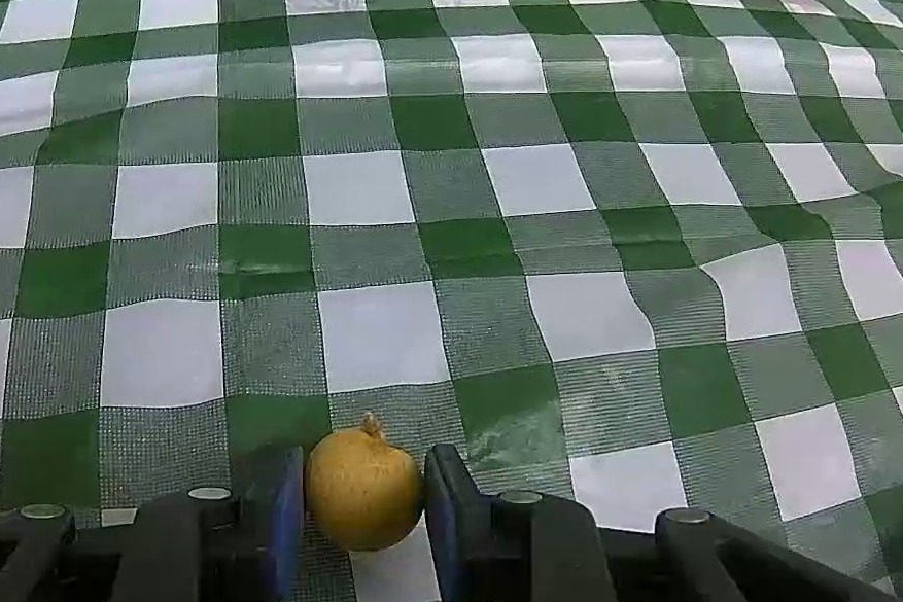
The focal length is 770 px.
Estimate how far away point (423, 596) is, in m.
0.173
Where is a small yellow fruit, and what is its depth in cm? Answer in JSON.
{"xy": [363, 488], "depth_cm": 13.9}
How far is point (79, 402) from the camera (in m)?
0.190
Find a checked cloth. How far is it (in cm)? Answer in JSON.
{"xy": [644, 51], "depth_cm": 29.4}
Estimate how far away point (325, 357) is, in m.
0.206
